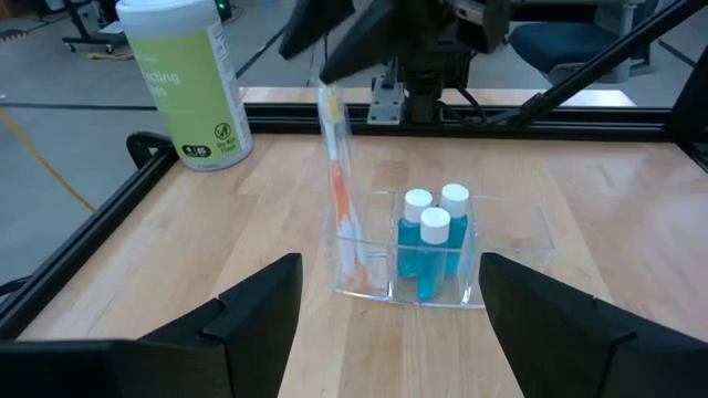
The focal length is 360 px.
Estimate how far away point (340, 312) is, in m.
0.322
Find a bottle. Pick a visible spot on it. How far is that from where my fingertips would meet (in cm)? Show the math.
Where the fingertips would meet: at (390, 265), depth ≈ 11.0 cm
Bottle: at (434, 216), depth ≈ 27.5 cm
Forward = object depth - fingertip depth = 27.5 - 11.0 = 16.5 cm
Right of the fingertips ≈ 4.9 cm
Down from the fingertips ≈ -0.9 cm
Straight-line distance = sqrt(forward^2 + right^2 + down^2) = sqrt(16.5^2 + 4.9^2 + (-0.9)^2) = 17.2 cm
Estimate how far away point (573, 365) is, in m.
0.067
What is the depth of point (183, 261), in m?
0.379
